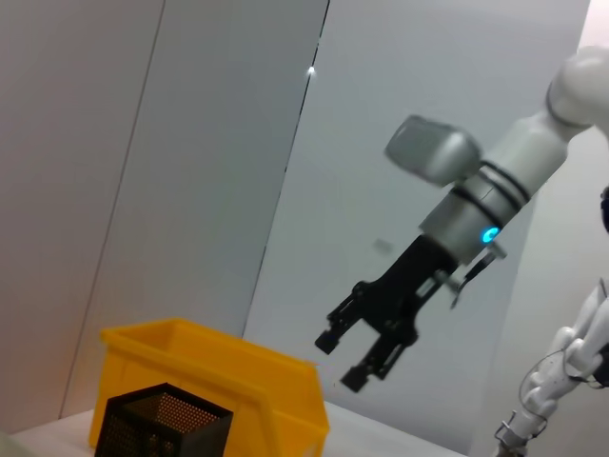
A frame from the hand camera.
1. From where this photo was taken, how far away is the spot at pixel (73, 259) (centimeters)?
Approximately 58.4 cm.
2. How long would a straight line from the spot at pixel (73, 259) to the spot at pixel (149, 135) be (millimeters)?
Close to 159 mm.
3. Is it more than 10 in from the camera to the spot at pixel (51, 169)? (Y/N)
Y
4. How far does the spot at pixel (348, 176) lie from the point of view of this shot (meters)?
Roughly 0.957 m from the viewpoint.
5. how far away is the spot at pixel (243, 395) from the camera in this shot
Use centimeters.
Somewhere near 52.0 cm.
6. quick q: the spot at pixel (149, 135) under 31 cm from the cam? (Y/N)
N
